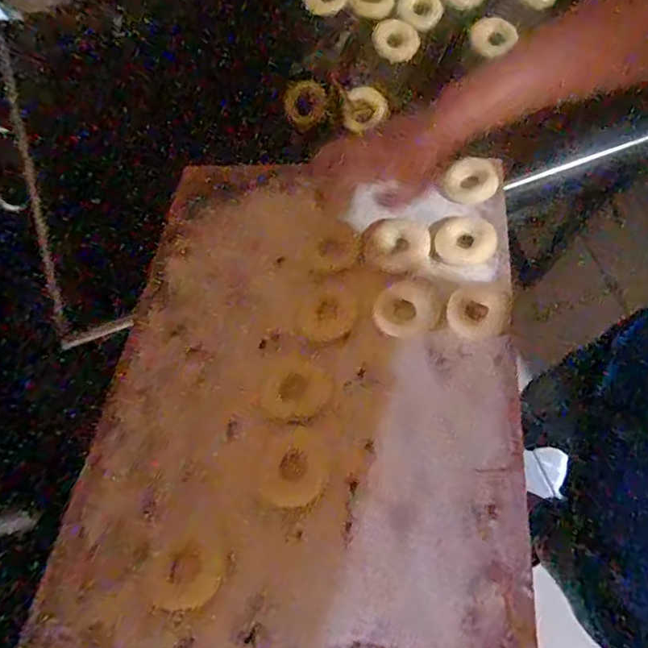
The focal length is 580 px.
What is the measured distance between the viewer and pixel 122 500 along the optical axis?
2.086 ft

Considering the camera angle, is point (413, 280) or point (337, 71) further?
point (337, 71)

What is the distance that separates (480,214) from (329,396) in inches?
10.80

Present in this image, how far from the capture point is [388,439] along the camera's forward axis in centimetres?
57.7

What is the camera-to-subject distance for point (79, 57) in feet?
2.682

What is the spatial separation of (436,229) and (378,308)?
0.399 ft

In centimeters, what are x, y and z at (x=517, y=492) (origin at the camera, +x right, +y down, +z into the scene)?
(17.6, 14.9, 52.9)

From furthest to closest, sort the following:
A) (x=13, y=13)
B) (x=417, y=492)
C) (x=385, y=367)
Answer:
(x=13, y=13), (x=385, y=367), (x=417, y=492)

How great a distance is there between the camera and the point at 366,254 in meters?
0.664

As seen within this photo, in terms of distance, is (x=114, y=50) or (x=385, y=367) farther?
(x=114, y=50)

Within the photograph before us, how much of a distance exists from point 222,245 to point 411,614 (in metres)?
0.425

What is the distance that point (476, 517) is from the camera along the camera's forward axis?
1.748 ft

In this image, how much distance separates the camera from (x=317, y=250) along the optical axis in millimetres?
671

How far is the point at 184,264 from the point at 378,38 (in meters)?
0.457

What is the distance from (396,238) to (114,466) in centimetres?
38.5

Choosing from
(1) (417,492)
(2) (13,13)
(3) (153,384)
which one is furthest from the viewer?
(2) (13,13)

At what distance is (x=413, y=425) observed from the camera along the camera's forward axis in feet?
1.902

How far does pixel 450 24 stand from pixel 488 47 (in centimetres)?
7.2

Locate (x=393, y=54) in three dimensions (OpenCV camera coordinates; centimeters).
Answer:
(10.7, -41.2, 83.8)

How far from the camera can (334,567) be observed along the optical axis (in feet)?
1.764

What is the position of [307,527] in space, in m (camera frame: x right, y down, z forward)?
(-0.011, 0.179, 0.559)

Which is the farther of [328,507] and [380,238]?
[380,238]

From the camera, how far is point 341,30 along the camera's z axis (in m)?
0.834
